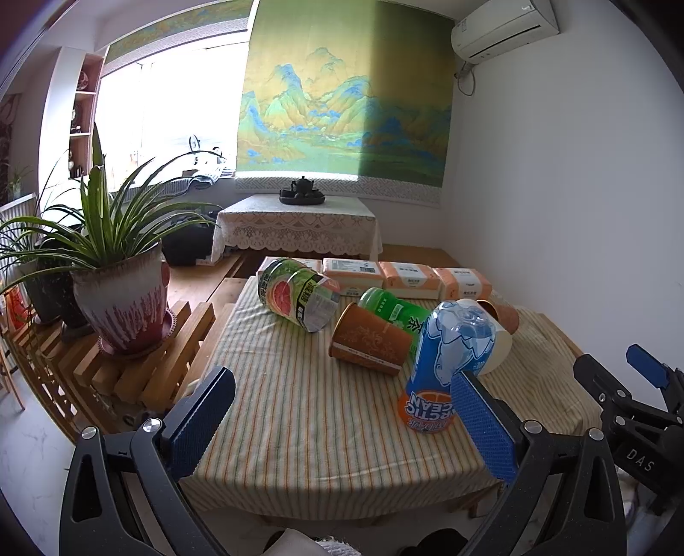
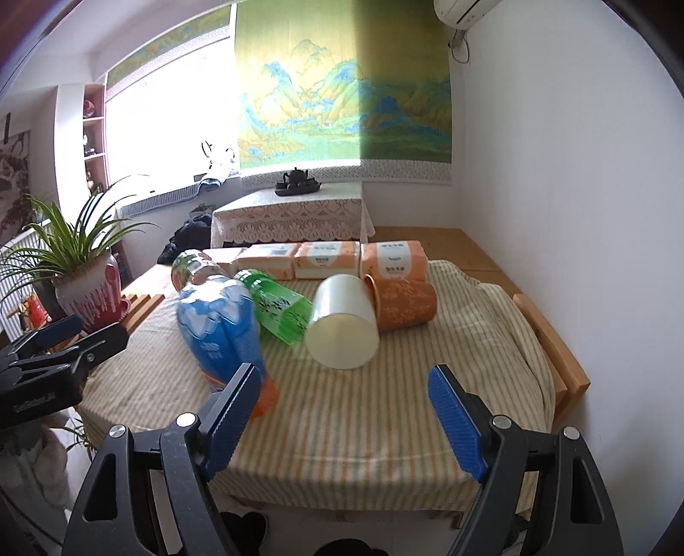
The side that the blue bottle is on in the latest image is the left.
